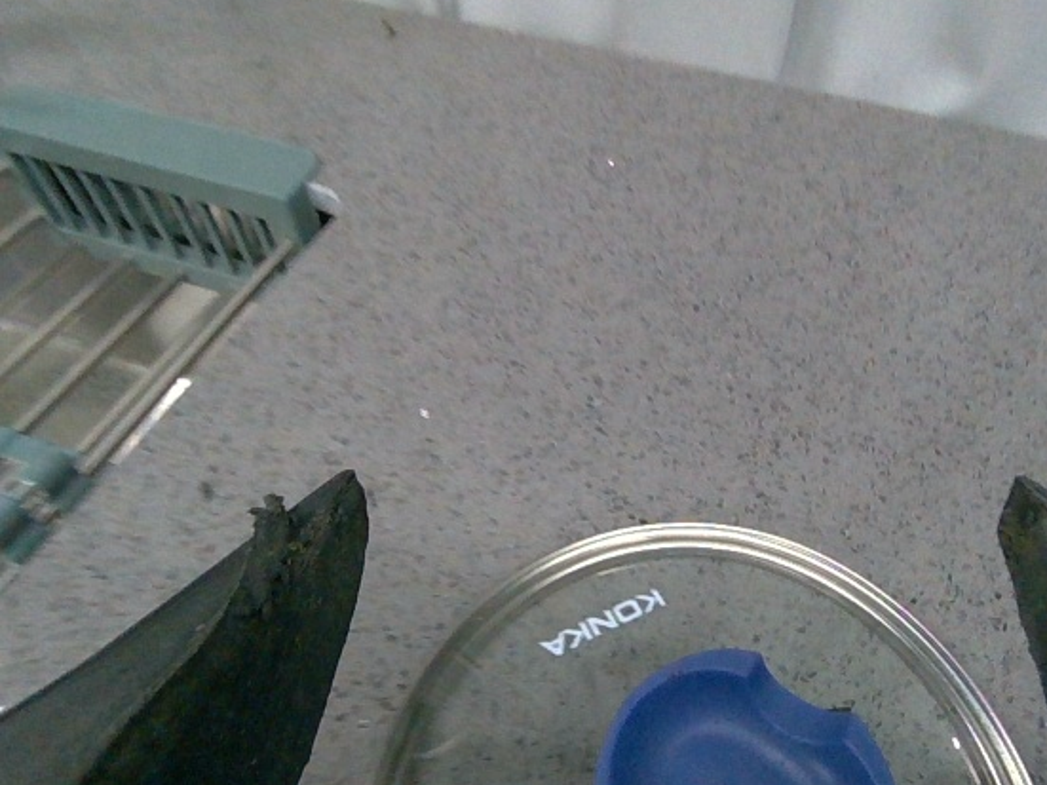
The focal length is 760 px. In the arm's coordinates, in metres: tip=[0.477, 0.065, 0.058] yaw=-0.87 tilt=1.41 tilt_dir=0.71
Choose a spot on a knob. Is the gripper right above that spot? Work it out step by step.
Knob: at (742, 740)
Going straight down, the gripper lands at: (652, 738)
Offset right in the picture ≈ 0.018 m
Offset up in the picture ≈ 0.001 m
Picture right, in the arm's axes = (cos(yaw), sin(yaw)) = (cos(-0.87), sin(-0.87)) = (0.645, -0.764)
Picture up, in the arm's axes = (-sin(yaw), cos(yaw)) = (0.764, 0.645)
Move = offset right × picture right + offset up × picture up = 0.018 × (0.645, -0.764) + 0.001 × (0.764, 0.645) = (0.012, -0.013) m
Target = tip + move = (0.477, 0.065) + (0.012, -0.013) = (0.489, 0.052) m
Length of the move = √(0.012² + (-0.013)²) = 0.018 m
Lined up (within 0.02 m)? 0.018 < 0.02, so yes
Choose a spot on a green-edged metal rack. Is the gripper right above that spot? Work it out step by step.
Green-edged metal rack: at (133, 276)
Going straight down, the gripper lands at: (652, 738)
Offset right in the picture ≈ -0.257 m
Offset up in the picture ≈ 0.266 m
Picture right, in the arm's axes = (cos(yaw), sin(yaw)) = (cos(-0.87), sin(-0.87)) = (0.645, -0.764)
Picture up, in the arm's axes = (-sin(yaw), cos(yaw)) = (0.764, 0.645)
Move = offset right × picture right + offset up × picture up = -0.257 × (0.645, -0.764) + 0.266 × (0.764, 0.645) = (0.037, 0.368) m
Target = tip + move = (0.477, 0.065) + (0.037, 0.368) = (0.514, 0.433) m
Length of the move = √(0.037² + 0.368²) = 0.370 m
Lined up (within 0.02 m)? 0.370 ≥ 0.02, so no
